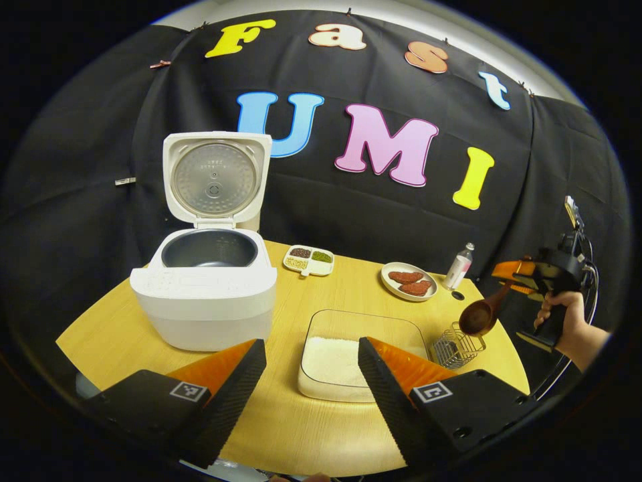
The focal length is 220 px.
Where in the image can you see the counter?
(115, 334)

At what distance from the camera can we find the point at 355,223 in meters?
0.791

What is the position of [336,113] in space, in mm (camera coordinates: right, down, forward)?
(60, -512, 632)

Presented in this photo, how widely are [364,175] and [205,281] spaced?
2.128ft

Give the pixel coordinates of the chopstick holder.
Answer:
[457,346]

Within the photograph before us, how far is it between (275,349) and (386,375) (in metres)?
0.337

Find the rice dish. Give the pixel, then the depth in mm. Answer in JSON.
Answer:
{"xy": [348, 355], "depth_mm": 351}

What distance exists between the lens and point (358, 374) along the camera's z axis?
1.021 feet

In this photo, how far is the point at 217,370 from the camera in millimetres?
87

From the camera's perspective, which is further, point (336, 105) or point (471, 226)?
point (471, 226)

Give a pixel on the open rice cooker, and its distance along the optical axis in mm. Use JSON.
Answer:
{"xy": [205, 295], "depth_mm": 228}

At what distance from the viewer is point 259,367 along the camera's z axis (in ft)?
0.387

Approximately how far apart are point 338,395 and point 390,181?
2.396 ft

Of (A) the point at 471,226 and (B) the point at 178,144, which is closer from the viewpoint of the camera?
(B) the point at 178,144

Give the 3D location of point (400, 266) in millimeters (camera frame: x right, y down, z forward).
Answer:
(288, 101, 732)

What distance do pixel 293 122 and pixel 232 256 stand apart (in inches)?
22.08

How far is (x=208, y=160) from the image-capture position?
380mm

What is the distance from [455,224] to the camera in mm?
757

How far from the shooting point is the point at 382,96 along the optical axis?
1.918 ft

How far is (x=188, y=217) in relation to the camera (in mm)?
434

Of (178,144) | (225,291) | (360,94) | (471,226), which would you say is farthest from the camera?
(471,226)
